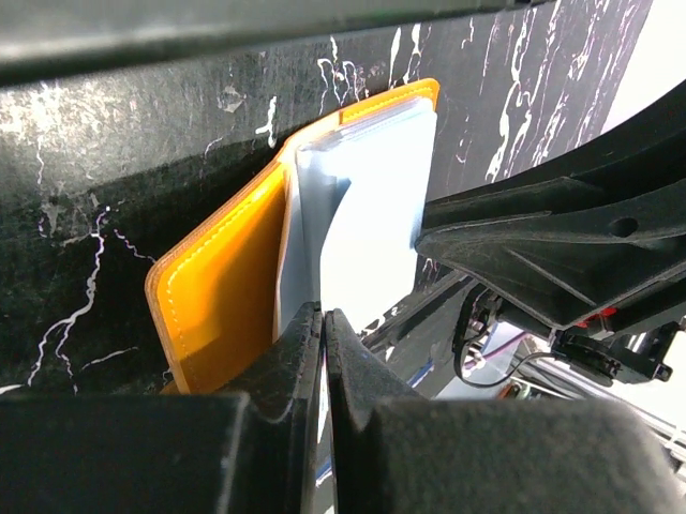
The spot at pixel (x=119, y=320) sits 13 cm from the camera.
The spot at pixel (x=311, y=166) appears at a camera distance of 15 cm.
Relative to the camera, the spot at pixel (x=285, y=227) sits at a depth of 15 cm.
